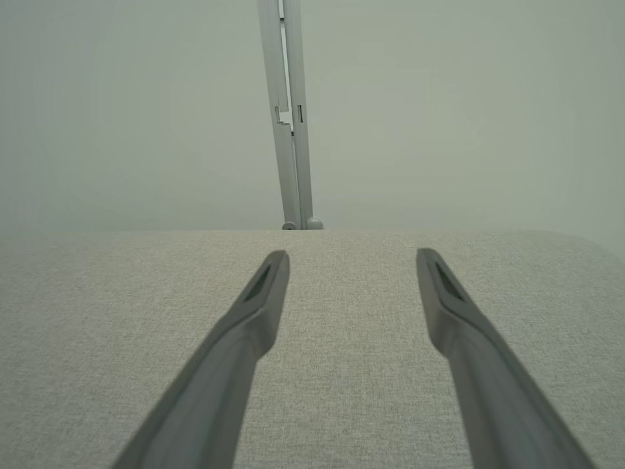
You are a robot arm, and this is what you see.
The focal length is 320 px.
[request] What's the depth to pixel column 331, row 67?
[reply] roughly 631 millimetres
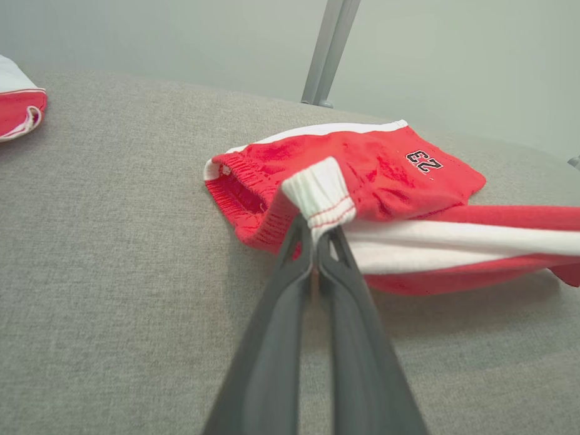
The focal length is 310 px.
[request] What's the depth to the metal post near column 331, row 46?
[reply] roughly 645 millimetres
